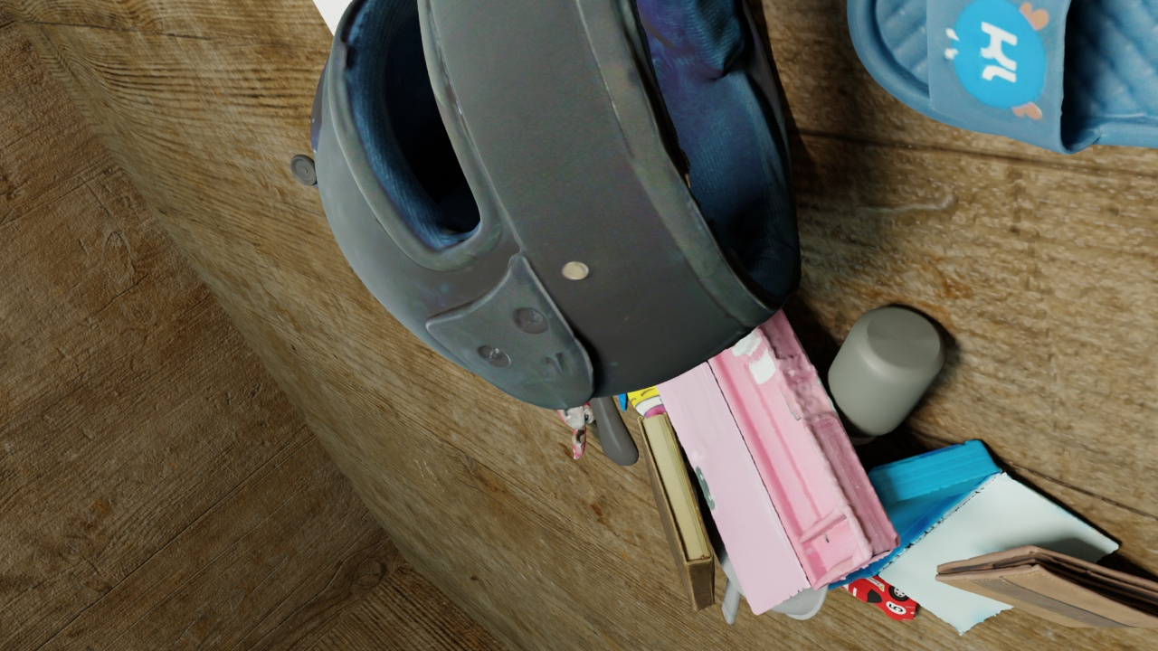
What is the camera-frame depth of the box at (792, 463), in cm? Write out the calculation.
Edges: (716, 355), (830, 583)
Physical size parallel to the image plane ≈ 19.3 cm
Size in the image = sqrt((830 - 716)^2 + (583 - 355)^2) = 255 px
Focal length ≈ 830 px
Depth = focal length * physical size / size in the image = 830 * 19.3 / 255 = 62.8 cm
